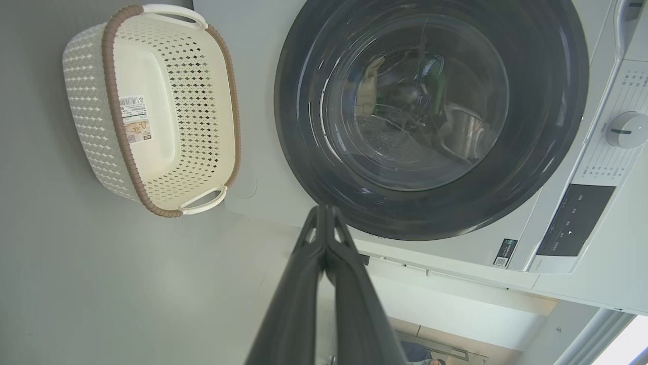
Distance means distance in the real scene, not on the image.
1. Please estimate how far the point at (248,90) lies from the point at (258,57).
roughly 6.4 cm
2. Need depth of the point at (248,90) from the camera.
Around 48.4 cm.
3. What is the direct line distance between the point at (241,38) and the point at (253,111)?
13.3 cm
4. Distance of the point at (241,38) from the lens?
The camera is 45.4 cm from the point at (241,38).
